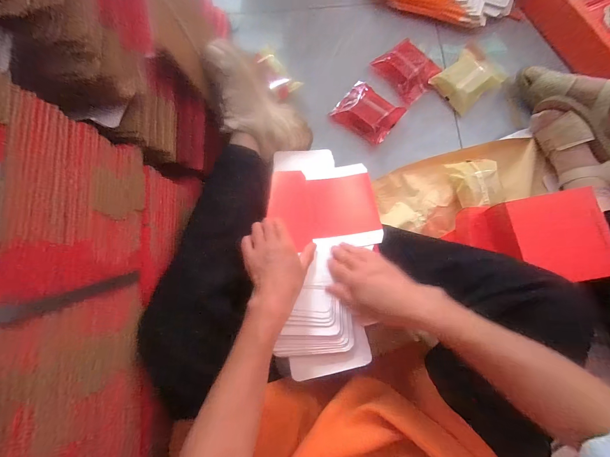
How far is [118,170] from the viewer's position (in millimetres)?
351

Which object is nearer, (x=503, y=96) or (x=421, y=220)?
(x=421, y=220)

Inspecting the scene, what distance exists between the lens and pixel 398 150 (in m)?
0.607

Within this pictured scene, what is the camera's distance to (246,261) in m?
0.375

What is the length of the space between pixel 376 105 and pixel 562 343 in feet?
1.611

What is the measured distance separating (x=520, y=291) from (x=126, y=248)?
1.528ft

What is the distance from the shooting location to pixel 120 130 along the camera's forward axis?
14.04 inches

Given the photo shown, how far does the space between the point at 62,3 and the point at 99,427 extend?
1.326 feet

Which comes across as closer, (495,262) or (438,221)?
(495,262)

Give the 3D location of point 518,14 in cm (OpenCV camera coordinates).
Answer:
(48.2, -48.3, 63.5)

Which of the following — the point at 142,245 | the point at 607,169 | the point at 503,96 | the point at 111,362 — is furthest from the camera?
the point at 503,96

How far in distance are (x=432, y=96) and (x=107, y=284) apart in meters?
0.684

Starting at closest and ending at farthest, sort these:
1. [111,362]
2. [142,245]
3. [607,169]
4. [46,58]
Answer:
[46,58] < [111,362] < [142,245] < [607,169]

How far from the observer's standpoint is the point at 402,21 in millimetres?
662

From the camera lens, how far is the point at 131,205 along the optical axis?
1.195 ft

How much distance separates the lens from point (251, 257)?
375 mm

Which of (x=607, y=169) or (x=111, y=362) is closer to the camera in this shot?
(x=111, y=362)

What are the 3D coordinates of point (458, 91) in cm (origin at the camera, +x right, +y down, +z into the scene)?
(31.8, -28.5, 58.5)

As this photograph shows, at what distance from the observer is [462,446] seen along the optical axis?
0.329 meters

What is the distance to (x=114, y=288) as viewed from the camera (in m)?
0.318

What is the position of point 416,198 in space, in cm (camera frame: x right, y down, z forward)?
(21.8, -5.9, 54.9)

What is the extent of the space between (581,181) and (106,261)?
0.753 metres

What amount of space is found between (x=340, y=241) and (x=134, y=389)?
0.319 meters
